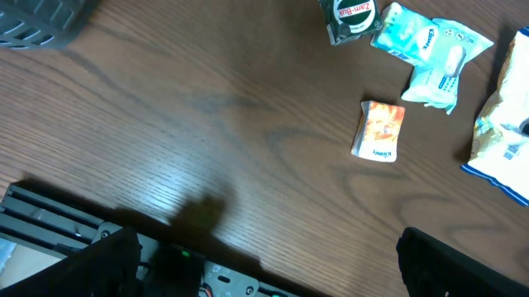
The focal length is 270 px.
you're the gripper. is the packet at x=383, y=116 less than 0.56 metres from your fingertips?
yes

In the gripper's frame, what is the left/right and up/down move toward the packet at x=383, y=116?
right by 0.145 metres, down by 0.038 metres

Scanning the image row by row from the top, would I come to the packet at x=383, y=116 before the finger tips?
yes

